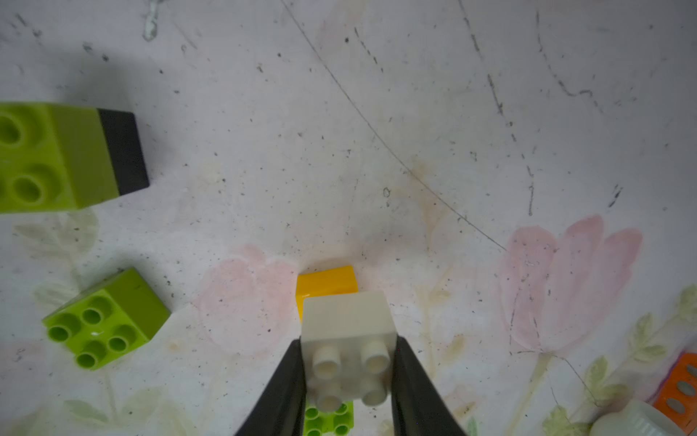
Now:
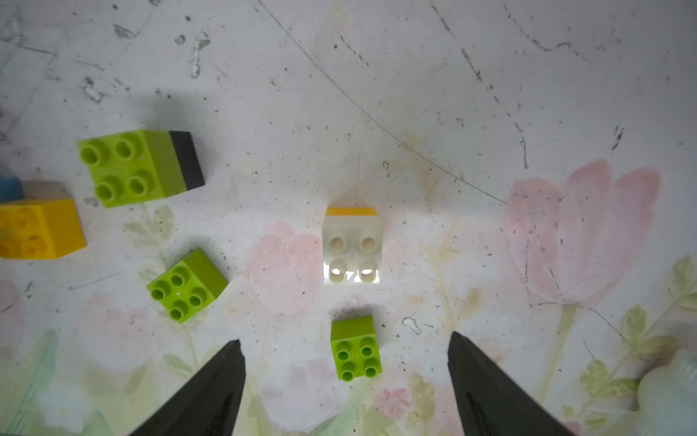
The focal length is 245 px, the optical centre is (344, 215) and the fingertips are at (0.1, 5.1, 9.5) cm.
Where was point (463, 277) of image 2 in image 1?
[450, 322]
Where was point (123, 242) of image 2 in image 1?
[13, 250]
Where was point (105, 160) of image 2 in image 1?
out of view
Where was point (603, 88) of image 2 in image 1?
[612, 144]
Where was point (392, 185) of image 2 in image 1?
[390, 216]
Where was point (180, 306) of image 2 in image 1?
[94, 349]
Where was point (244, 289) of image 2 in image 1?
[191, 323]
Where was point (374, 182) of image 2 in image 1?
[371, 210]
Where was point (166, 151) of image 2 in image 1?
[88, 139]
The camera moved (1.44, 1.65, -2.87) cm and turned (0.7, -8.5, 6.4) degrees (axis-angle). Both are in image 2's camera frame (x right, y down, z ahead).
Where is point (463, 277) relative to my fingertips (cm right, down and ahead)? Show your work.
Match in image 1: (450, 322)
Lens distortion: small
Corrected for the turn = (450, 322) rotated by (-0.7, 8.5, -6.4) degrees = (510, 319)
Disparity in x = 510 - 463 = 47 px
Pixels from centre = 510 - 344 = 166 px
Depth = (focal length × move right - pixels from centre × move ahead) / disparity = (245 × 1.44 - 166 × (-2.87)) / 47 = (352.8 - (-476.42)) / 47 = 829.22 / 47 = 17.6 cm
Right of the camera ≈ 8.5 cm
Down from the camera ≈ 4.2 cm
Offset = (right, down, depth) - fingertips = (8.5, 4.2, 17.6) - (0.1, 5.1, 9.5) = (8.4, -0.9, 8.1) cm
Is that point where the fingertips would close? no
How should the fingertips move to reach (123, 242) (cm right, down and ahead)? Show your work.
Match in image 1: (13, 250)
Lens distortion: small
Corrected for the turn = (13, 250) rotated by (-0.7, 8.5, -6.4) degrees = (103, 276)
Disparity in y = 276 - 242 = 34 px
Pixels from centre = 276 - 215 = 61 px
Depth = (focal length × move down - pixels from centre × move ahead) / disparity = (245 × 1.65 - 61 × (-2.87)) / 34 = (404.25 - (-175.07)) / 34 = 579.32 / 34 = 17.0 cm
Right of the camera = (x - centre x) × depth / focal length = (123 - 344) × 17.0 / 245 = -15.3 cm
Down from the camera = (y - centre y) × depth / focal length = (242 - 215) × 17.0 / 245 = 1.9 cm
Offset = (right, down, depth) - fingertips = (-15.3, 1.9, 17.0) - (0.1, 5.1, 9.5) = (-15.4, -3.2, 7.5) cm
Is that point where the fingertips would close? no
